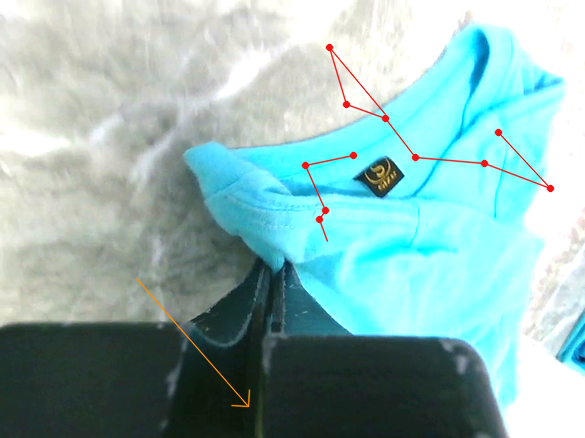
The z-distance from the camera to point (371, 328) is 187mm.
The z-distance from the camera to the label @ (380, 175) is 165mm.
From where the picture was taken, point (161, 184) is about 122mm away.
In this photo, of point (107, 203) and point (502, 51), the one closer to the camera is point (107, 203).
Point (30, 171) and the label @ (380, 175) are 133mm apart.
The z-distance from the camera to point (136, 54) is 105mm.
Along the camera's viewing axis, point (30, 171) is 101mm out.
